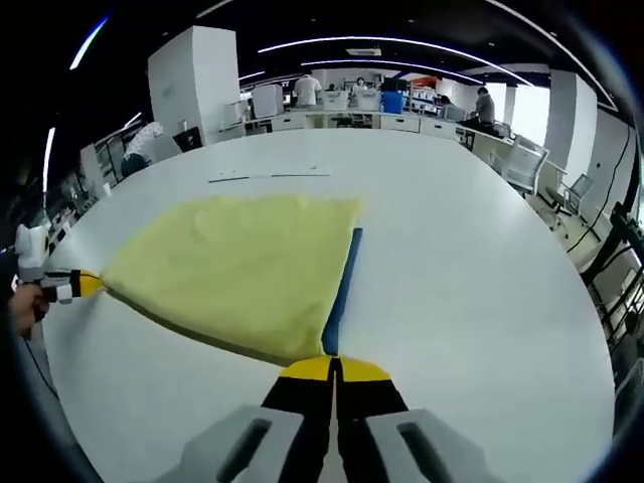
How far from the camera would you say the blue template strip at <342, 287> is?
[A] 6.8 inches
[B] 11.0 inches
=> [A]
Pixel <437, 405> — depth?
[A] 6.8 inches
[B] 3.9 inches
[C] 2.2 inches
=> [B]
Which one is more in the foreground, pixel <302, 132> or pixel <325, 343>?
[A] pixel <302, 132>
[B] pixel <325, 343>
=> [B]
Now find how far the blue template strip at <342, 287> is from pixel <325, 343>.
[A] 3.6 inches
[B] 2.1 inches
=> [B]
